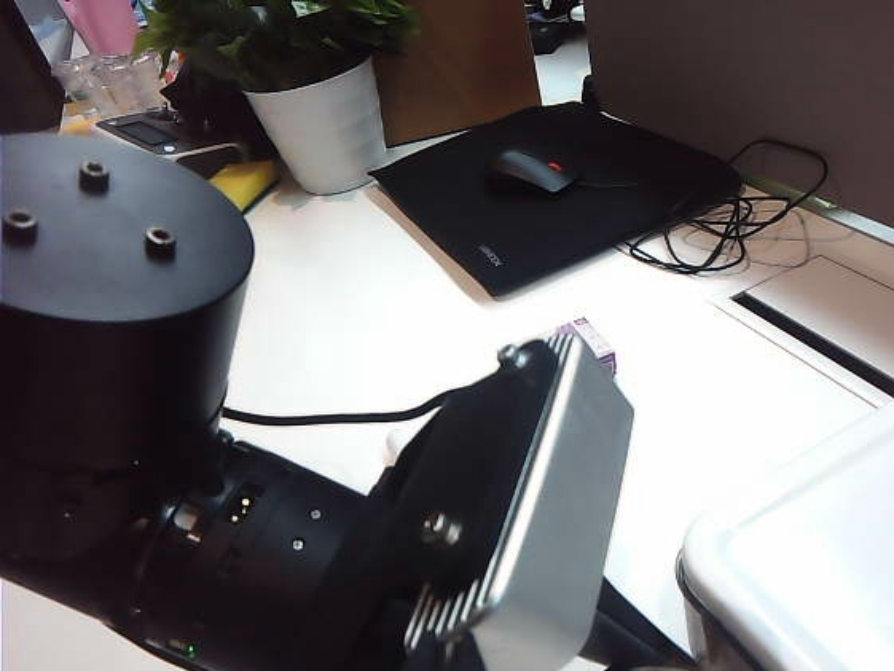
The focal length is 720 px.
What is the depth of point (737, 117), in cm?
67.9
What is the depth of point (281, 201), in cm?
93.4
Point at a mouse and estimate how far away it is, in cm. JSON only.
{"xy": [518, 168], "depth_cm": 74.5}
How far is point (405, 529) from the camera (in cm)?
14.1
